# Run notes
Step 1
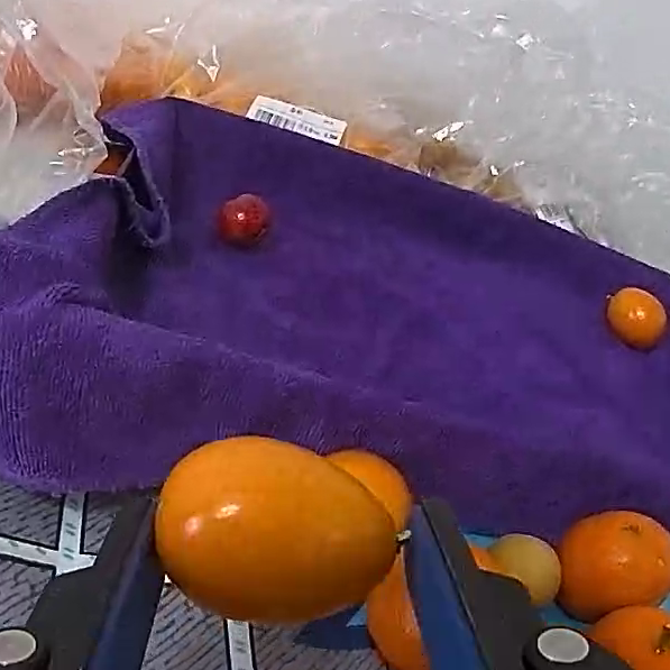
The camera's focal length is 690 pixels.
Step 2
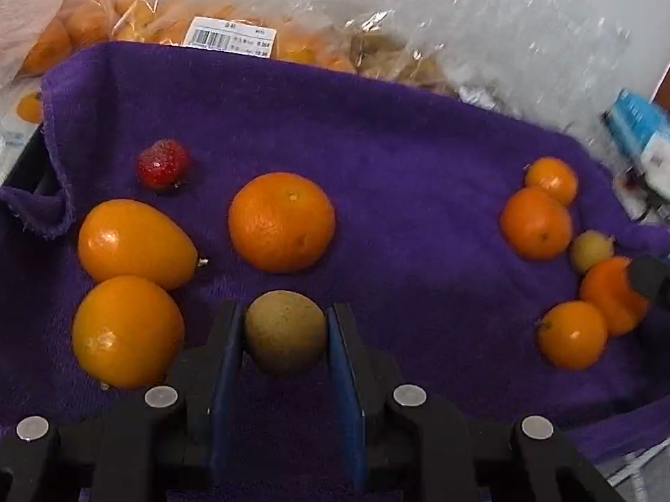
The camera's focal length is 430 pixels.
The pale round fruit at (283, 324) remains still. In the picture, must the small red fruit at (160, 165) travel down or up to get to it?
Down

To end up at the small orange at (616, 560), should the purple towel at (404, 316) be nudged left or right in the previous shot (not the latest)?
Right

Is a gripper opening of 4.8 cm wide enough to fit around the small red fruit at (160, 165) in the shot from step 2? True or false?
True

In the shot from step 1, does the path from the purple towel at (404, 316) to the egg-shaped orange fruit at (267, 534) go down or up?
Down

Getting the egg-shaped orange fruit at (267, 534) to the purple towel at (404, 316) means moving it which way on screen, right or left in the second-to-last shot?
Right

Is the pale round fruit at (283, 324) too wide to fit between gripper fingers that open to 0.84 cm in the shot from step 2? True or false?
True

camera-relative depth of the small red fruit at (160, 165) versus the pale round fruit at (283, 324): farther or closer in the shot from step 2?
Farther

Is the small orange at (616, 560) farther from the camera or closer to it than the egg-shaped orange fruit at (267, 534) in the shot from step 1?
Farther

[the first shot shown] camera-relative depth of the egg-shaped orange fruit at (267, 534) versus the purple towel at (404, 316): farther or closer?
Closer

